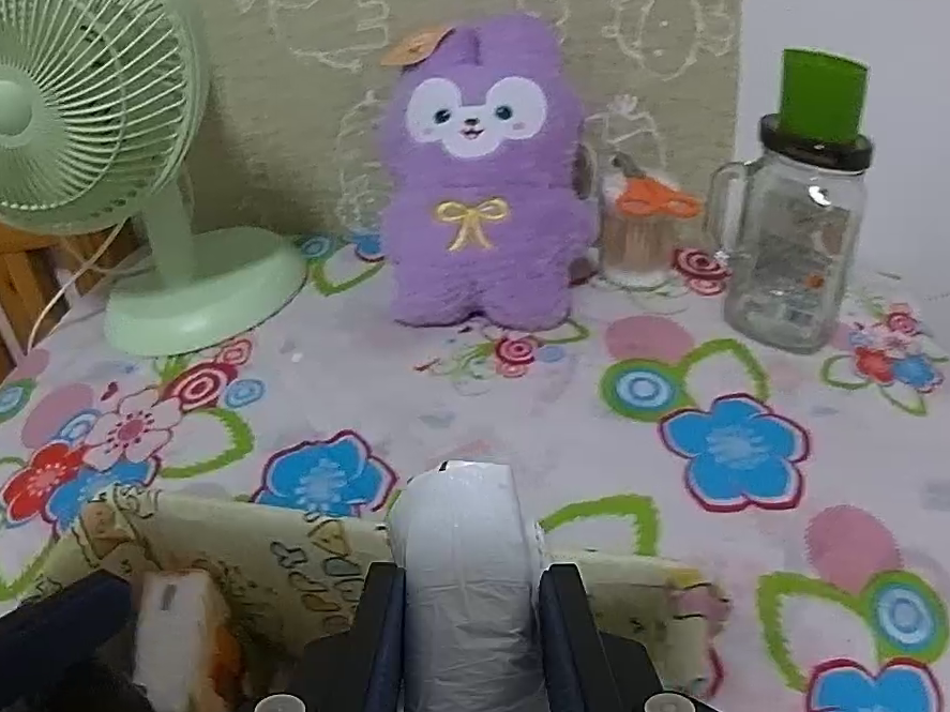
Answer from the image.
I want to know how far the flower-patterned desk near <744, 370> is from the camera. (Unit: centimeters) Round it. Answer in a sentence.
The flower-patterned desk near <744, 370> lies at roughly 38 cm from the camera.
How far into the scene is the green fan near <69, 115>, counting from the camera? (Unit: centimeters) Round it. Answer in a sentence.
The green fan near <69, 115> sits 29 cm from the camera.
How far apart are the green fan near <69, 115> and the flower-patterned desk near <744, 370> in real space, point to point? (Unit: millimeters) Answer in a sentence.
Measured in 3D, the distance from the green fan near <69, 115> to the flower-patterned desk near <744, 370> is 424 mm.
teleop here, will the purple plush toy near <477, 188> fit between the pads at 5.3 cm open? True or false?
false
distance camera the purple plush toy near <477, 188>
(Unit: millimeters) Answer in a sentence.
The z-distance from the camera to the purple plush toy near <477, 188> is 389 mm.
